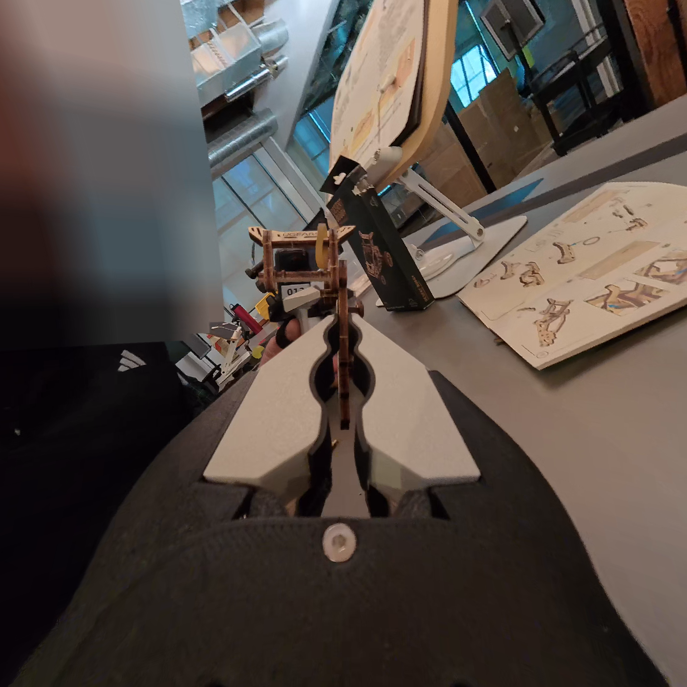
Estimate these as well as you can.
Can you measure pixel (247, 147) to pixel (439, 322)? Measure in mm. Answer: 5432 mm
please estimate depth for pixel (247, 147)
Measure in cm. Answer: Maybe 452.1 cm.
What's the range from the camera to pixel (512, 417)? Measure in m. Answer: Looks like 0.168 m.
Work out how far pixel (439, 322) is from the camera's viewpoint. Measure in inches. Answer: It's 12.7 in away.
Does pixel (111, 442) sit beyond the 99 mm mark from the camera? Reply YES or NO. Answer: YES
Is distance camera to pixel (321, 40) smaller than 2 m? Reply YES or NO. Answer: NO
